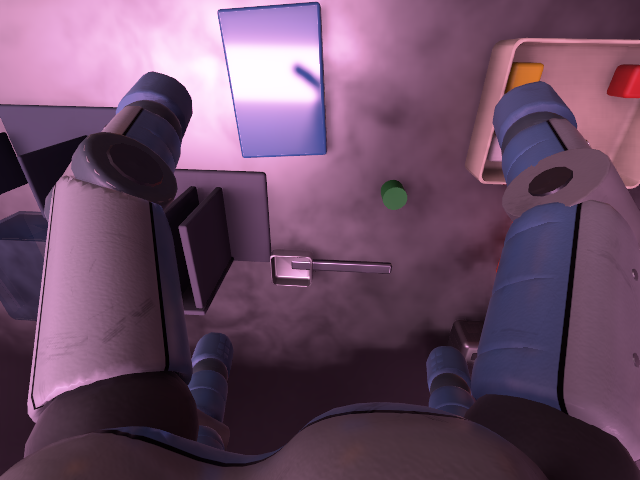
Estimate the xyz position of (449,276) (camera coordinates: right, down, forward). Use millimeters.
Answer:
(168, 47, 423)

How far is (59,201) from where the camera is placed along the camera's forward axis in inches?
2.55

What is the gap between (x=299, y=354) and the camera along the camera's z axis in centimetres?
51.1

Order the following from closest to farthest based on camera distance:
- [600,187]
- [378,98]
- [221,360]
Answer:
1. [600,187]
2. [221,360]
3. [378,98]

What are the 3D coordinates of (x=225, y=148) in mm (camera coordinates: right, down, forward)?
(-104, -100, 358)

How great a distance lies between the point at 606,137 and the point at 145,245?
428mm

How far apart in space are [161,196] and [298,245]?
1.110ft

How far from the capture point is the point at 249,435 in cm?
62.9

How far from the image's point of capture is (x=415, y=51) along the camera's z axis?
0.993 feet

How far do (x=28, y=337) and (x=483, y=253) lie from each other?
699 millimetres

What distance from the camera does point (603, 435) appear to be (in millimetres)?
42

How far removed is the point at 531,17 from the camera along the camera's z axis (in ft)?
0.936

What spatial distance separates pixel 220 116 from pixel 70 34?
15.3 cm

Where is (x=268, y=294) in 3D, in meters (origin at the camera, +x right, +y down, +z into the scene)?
(-0.072, 0.076, 0.455)

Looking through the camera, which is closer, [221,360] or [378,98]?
[221,360]

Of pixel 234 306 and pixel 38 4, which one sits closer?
pixel 38 4

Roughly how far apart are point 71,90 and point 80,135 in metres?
0.044

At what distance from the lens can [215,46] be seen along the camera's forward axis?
0.310 metres

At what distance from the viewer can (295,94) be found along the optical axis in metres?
0.310

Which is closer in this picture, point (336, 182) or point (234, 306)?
point (336, 182)

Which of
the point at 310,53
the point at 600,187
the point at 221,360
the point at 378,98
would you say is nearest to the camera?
the point at 600,187

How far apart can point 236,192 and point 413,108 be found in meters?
0.211

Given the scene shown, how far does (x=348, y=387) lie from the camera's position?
0.543m
